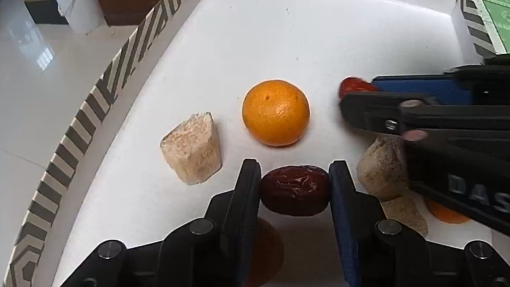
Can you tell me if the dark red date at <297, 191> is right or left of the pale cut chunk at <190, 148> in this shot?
right

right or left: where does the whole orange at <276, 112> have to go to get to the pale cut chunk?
left

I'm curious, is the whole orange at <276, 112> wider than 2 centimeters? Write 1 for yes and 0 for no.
1

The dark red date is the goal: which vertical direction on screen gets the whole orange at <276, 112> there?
down

